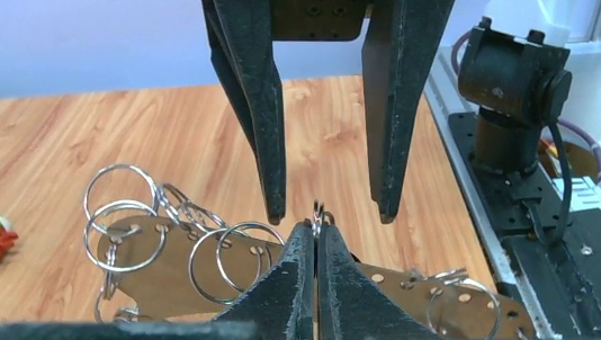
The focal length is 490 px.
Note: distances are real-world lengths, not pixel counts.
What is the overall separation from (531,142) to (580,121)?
152 millimetres

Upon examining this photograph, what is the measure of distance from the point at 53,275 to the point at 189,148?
8.17 inches

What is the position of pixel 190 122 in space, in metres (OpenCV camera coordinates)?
(-0.140, -0.061, 0.634)

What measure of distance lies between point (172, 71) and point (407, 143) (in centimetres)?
68.3

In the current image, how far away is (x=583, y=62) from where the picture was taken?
2.206 ft

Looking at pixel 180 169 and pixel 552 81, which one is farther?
pixel 180 169

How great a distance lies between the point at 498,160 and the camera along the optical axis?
472 millimetres

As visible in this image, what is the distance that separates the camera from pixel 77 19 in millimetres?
732

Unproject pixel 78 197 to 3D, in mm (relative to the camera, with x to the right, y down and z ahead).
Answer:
(-237, 29, 529)

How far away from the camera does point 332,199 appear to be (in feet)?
1.605

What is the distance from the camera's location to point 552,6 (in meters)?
0.382

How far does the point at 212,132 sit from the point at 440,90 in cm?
30.3

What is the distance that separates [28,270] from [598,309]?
0.481 meters

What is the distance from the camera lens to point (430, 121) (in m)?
0.585

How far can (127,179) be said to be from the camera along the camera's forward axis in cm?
54.5

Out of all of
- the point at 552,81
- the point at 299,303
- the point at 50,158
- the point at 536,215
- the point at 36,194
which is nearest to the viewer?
the point at 299,303

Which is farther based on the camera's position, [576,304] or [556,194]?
[556,194]

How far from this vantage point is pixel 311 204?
486mm

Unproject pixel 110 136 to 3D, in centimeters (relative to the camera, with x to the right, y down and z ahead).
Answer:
(-23.7, -4.2, 62.0)

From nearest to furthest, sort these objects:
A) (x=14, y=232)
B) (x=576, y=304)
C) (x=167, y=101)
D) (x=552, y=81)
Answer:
(x=576, y=304) → (x=552, y=81) → (x=14, y=232) → (x=167, y=101)

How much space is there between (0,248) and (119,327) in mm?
494

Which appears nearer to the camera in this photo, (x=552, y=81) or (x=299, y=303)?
(x=299, y=303)

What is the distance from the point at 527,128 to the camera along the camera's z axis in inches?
17.52
